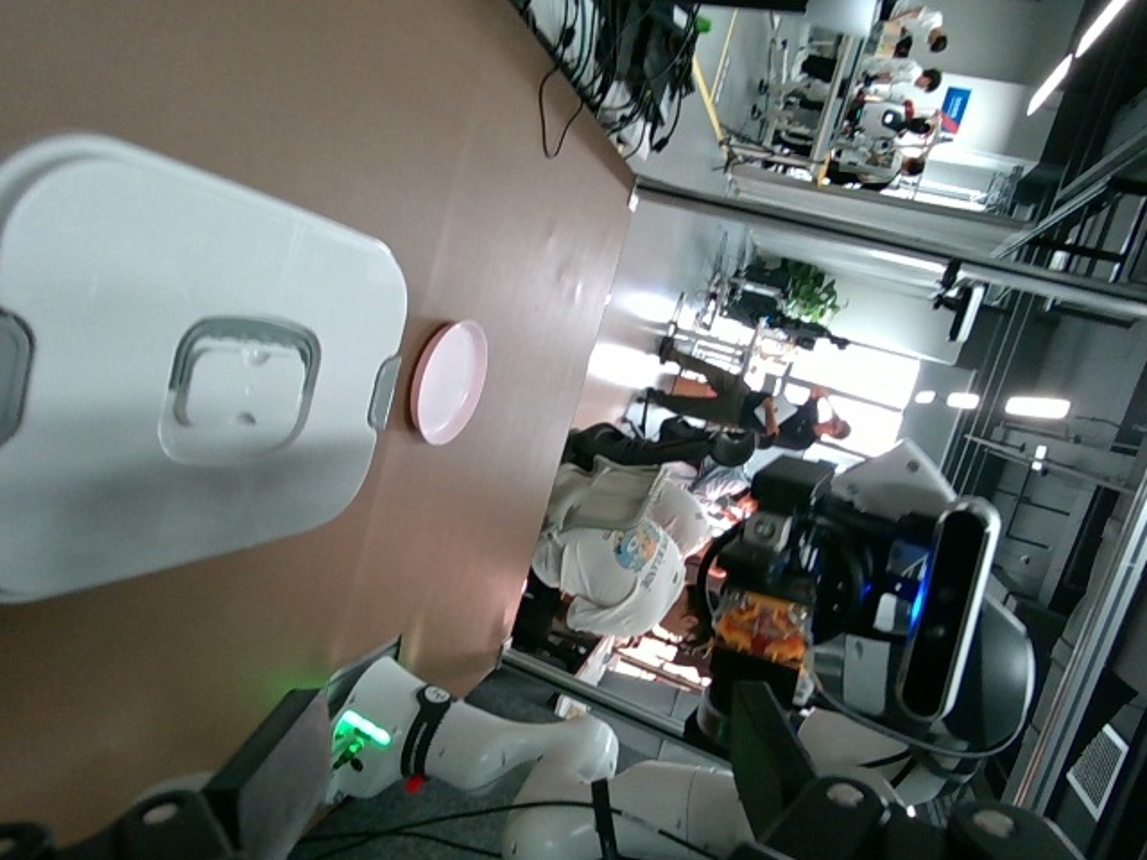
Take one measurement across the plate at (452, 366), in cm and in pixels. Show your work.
Real size ≈ 18.1 cm
Edge pixels: (436, 445), (461, 322)
Size in the image = √((461 − 436)² + (445 − 322)²) = 126 px
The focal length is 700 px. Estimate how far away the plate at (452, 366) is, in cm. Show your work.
Depth = focal length × real size ÷ size in the image = 700 × 18.1 ÷ 126 = 100.6 cm
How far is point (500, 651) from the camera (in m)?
1.67
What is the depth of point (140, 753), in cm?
67.7
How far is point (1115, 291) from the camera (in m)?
1.21
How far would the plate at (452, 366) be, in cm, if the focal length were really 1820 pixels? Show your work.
Depth = focal length × real size ÷ size in the image = 1820 × 18.1 ÷ 126 = 261.4 cm
